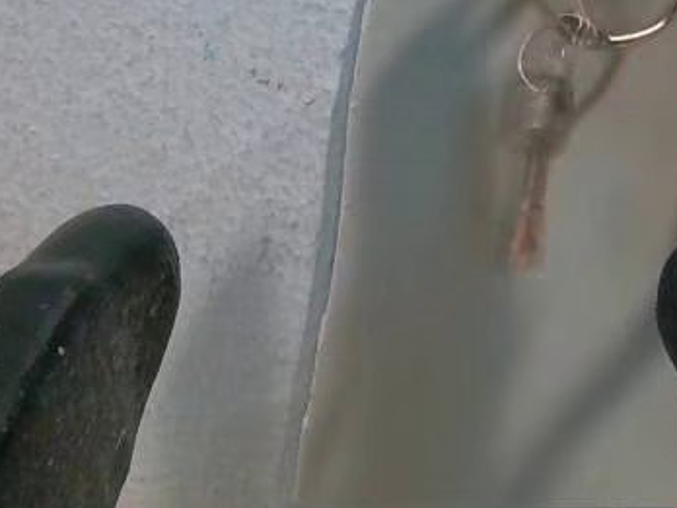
Tell me the distance from the camera to the keys at pixel (539, 137). No need to be exact.
179 millimetres
what is distance of the spot at (244, 180) to the camera
No need to be exact.
178 millimetres
Report the point-to-point distance between the spot at (220, 8) and the keys at pixel (539, 137). No need to be exact.
77 millimetres
Which of these is closer to the viewer: the spot at (220, 8) or the spot at (413, 361)?
the spot at (220, 8)
Which is farther from the spot the photo was taken from, the spot at (559, 450) or the spot at (296, 261)?
the spot at (559, 450)
In this picture, how far from the camera is the spot at (537, 185)? No need to be exact.
183 millimetres
What's the distance from my viewpoint to the spot at (388, 183)? No need to be exact.
181 millimetres
Determine the distance from the spot at (388, 183) to the spot at (559, 450). No need to be exact.
93 millimetres
